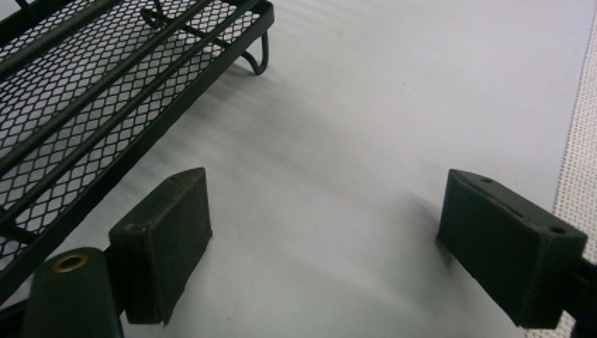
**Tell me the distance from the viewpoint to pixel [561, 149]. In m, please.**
around 0.118 metres

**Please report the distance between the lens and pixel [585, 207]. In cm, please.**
around 10.6 centimetres

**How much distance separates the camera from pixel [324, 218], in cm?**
around 10.5 centimetres

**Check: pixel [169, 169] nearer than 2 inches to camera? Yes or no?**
no

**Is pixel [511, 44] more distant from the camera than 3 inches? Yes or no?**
yes

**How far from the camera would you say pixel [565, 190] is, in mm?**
around 110 millimetres

